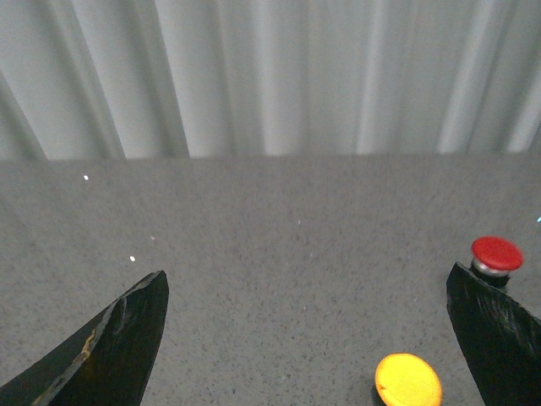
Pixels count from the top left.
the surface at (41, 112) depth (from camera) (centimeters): 60.2
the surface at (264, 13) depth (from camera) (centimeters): 47.7
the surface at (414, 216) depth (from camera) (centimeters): 44.3
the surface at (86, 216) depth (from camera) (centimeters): 49.4
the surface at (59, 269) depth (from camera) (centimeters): 40.8
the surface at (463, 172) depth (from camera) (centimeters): 52.7
